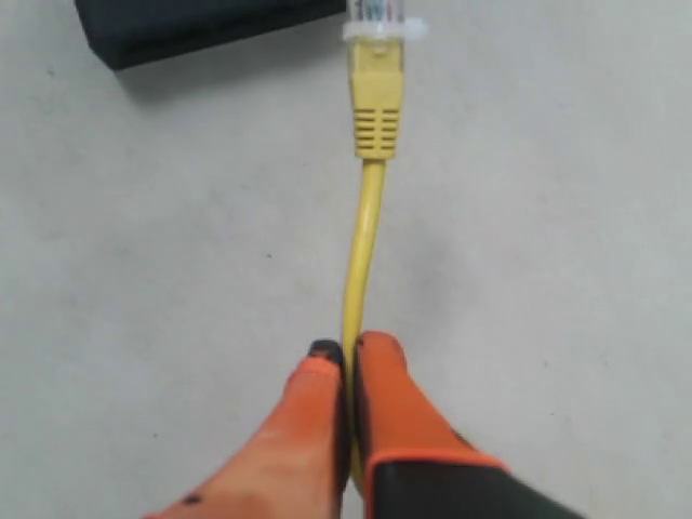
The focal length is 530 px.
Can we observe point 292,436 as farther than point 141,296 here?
No

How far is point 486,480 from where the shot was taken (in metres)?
0.07

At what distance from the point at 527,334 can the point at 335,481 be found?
0.14 m

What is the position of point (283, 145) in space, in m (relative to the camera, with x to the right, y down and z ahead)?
(-0.021, -0.032, 0.185)

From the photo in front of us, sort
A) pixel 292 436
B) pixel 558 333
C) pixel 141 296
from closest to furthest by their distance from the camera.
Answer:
pixel 292 436 < pixel 141 296 < pixel 558 333

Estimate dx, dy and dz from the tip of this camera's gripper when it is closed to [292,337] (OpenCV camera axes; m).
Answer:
(-0.020, 0.001, 0.064)

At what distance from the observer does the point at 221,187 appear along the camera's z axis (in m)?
0.18

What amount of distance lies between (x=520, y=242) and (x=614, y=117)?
6.0 centimetres

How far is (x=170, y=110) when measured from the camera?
7.09 inches

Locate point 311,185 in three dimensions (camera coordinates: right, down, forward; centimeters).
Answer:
(-1.2, -1.8, 18.6)

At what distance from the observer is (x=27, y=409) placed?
171mm

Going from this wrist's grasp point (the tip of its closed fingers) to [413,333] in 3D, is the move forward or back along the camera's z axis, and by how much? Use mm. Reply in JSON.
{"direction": "forward", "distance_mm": 71}

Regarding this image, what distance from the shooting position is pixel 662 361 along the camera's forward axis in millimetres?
205

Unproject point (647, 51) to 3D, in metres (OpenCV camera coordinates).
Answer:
(0.115, -0.071, 0.205)

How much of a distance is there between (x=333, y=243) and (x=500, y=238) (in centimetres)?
6.2

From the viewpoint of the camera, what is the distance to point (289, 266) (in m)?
0.18

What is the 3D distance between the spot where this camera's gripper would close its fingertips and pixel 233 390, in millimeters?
75

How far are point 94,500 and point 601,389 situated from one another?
0.18m

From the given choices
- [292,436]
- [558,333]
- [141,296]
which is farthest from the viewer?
[558,333]

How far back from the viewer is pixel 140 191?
0.584 ft

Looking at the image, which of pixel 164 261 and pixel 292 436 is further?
pixel 164 261

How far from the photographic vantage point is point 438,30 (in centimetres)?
19.4

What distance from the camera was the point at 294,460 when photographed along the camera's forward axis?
7.2 cm

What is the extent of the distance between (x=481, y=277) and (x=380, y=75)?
0.357 feet

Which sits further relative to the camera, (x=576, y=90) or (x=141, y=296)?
(x=576, y=90)

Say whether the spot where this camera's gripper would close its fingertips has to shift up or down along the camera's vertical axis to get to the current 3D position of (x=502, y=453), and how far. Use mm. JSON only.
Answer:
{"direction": "down", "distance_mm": 45}

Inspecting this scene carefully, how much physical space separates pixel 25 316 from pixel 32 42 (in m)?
0.09
